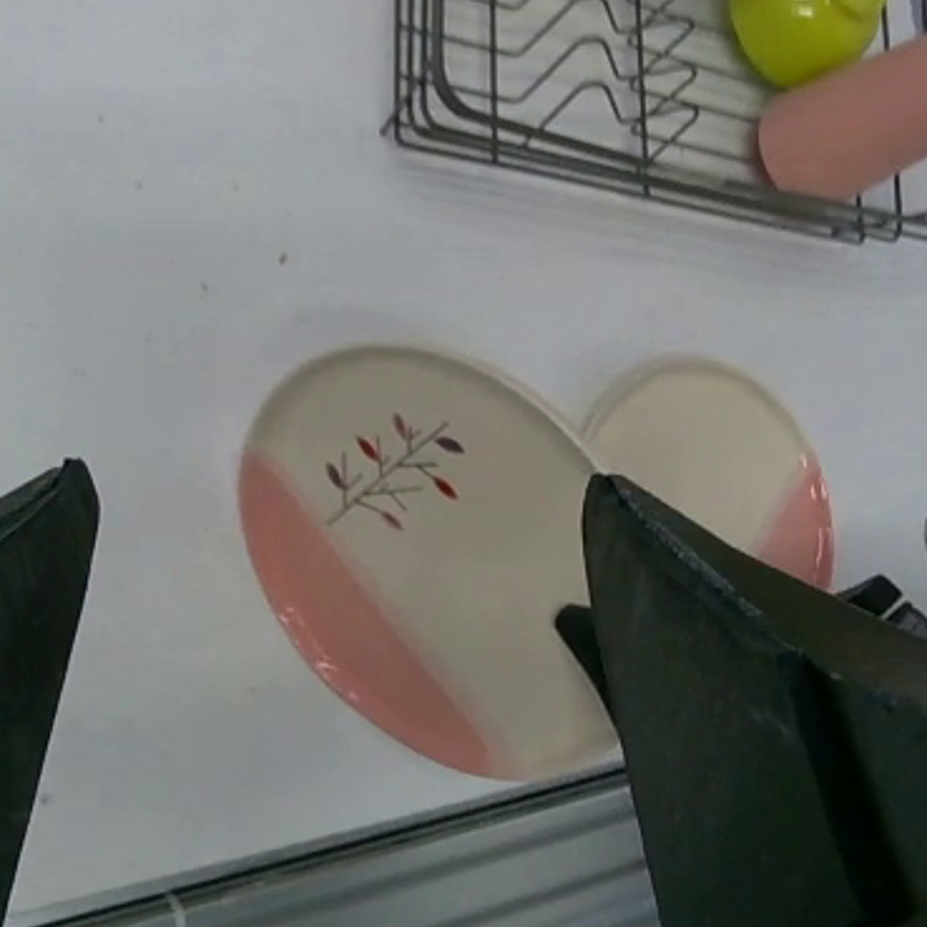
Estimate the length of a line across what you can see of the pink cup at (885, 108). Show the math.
Physical size ~ 6.9 cm
Edge pixels: (864, 61), (910, 164)
Size in pixels = sqrt((910 - 864)**2 + (164 - 61)**2) = 113 px
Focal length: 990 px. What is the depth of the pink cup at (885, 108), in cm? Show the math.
Distance from the camera = focal length * physical size / size in pixels = 990 * 6.9 / 113 = 60.5 cm
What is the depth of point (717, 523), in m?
0.61
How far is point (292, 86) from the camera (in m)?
0.55
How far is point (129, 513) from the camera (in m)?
0.47
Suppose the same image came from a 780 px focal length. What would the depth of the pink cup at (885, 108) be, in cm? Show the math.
Distance from the camera = focal length * physical size / size in pixels = 780 * 6.9 / 113 = 47.6 cm
